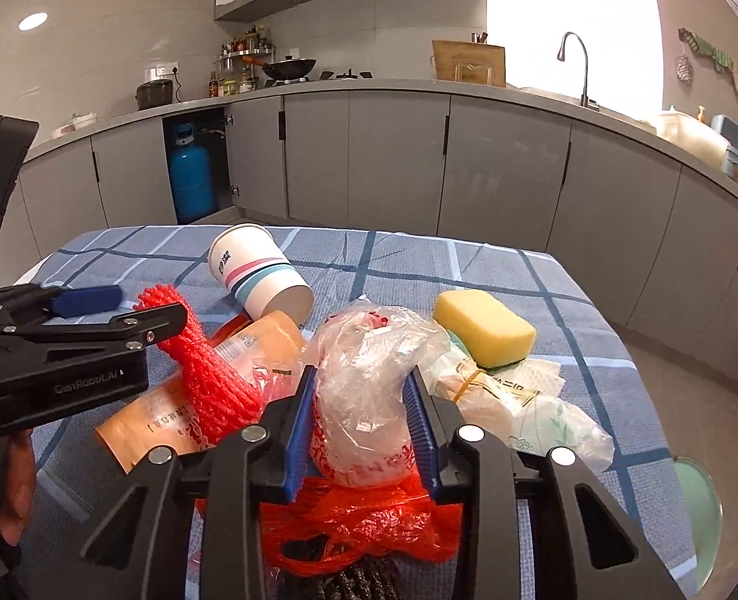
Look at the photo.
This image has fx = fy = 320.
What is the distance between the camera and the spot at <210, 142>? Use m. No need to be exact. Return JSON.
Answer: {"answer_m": 1.57}
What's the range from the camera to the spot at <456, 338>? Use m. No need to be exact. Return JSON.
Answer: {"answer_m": 0.20}
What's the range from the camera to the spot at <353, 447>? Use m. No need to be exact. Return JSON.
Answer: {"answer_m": 0.10}
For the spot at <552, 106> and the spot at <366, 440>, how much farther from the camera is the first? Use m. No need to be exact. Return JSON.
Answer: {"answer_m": 0.63}
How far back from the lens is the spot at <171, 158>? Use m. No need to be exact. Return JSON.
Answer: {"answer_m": 1.40}
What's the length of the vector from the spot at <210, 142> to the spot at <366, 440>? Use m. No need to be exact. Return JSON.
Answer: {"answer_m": 2.02}
